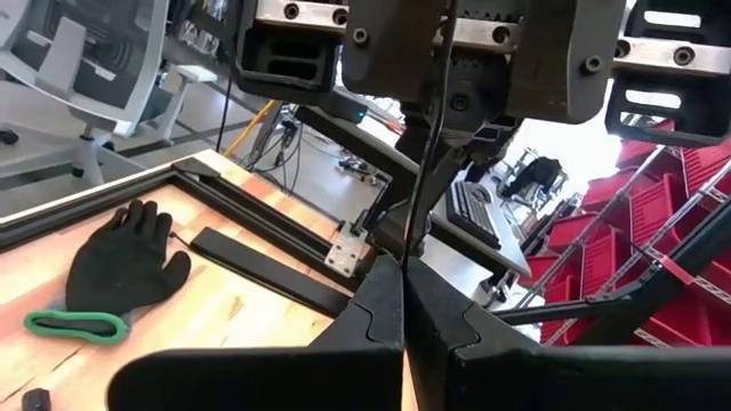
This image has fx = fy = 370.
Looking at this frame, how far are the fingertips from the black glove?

approx 15.6 inches

